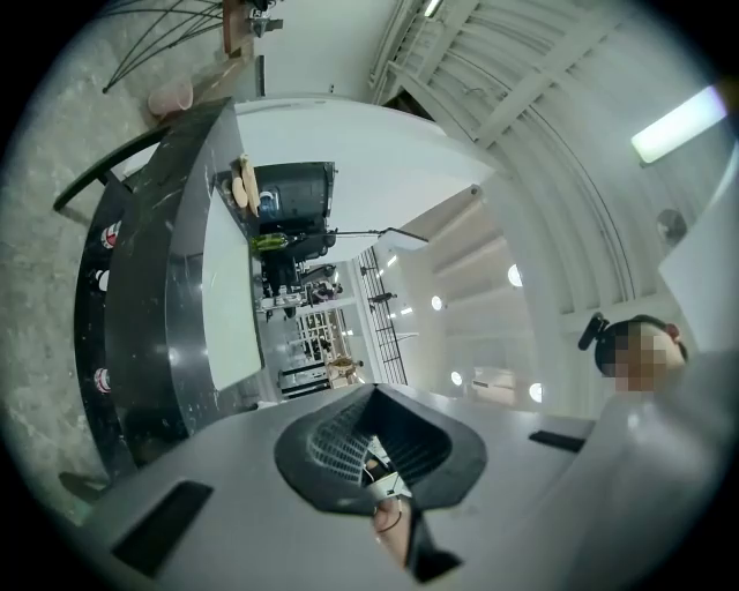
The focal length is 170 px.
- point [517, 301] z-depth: 391 centimetres
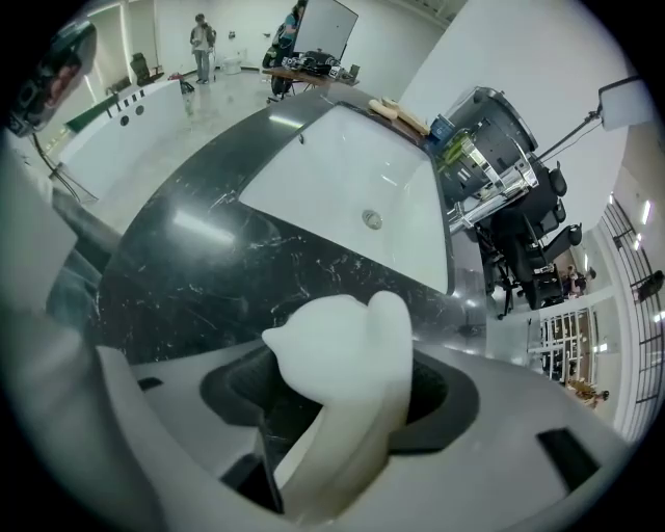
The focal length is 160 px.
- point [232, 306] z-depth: 11 centimetres
